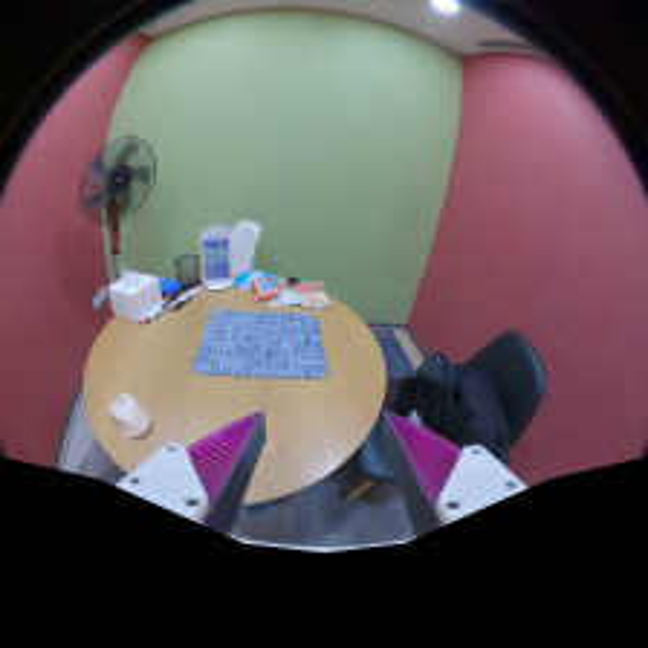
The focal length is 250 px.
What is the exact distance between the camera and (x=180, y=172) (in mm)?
1115

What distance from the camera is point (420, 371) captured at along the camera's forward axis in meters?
0.696

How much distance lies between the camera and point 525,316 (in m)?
0.941

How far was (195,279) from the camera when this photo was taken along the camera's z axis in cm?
76.3

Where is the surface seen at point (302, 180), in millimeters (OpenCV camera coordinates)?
(-131, -840, 1325)

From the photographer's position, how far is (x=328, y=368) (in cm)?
56.2

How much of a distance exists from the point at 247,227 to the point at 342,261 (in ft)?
2.368

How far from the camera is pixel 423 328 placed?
6.009ft

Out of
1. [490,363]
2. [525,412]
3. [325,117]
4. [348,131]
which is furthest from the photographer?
[348,131]

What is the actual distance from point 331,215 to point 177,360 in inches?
51.05

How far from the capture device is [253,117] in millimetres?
1024

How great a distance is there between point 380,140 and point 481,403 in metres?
1.499

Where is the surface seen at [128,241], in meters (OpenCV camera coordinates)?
(-1.327, -0.553, 1.252)

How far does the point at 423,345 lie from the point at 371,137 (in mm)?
1515

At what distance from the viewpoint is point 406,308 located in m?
2.009

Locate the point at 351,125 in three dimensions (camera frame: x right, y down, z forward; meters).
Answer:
(0.160, -1.172, 1.153)

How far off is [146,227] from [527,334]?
226.9cm

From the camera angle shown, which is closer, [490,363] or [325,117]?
[490,363]

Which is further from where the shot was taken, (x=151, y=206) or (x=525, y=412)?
(x=151, y=206)

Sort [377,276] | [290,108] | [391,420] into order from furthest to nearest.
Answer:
1. [377,276]
2. [290,108]
3. [391,420]

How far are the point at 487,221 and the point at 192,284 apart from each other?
1.509 meters

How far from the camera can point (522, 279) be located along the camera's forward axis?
95.0 centimetres

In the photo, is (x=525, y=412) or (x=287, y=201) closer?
(x=525, y=412)
